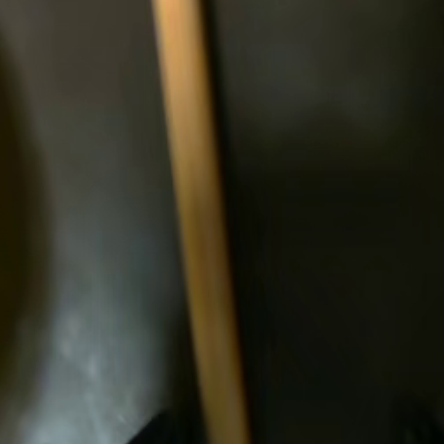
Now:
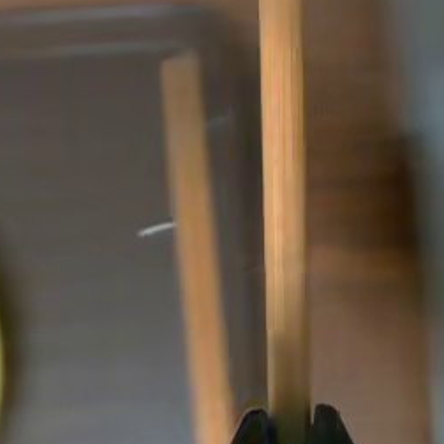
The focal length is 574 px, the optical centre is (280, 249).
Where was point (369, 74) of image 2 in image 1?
out of view
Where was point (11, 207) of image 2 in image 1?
out of view
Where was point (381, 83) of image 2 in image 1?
out of view
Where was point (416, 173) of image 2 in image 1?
out of view
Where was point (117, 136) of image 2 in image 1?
out of view
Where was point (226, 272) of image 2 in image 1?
out of view
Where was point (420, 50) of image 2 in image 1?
out of view
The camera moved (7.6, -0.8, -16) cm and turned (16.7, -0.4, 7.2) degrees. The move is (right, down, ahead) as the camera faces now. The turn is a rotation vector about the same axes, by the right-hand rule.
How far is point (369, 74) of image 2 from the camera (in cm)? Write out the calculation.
In image 1: out of view, so can't triangulate
Estimated depth: about 27.5 cm
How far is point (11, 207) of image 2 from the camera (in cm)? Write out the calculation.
In image 1: out of view, so can't triangulate
Estimated depth: about 26.4 cm
